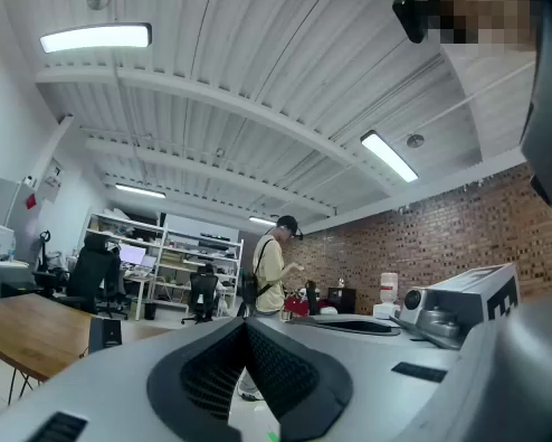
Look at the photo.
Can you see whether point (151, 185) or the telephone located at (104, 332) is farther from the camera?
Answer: Point (151, 185).
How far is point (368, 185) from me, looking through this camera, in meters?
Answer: The depth is 3.112m.
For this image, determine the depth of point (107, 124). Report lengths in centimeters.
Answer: Roughly 169.2cm from the viewpoint.
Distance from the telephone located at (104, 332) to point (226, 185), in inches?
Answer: The distance is about 136.4in.
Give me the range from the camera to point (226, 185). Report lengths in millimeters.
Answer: Its depth is about 3545mm.
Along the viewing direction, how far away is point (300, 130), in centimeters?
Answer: About 194.6cm.
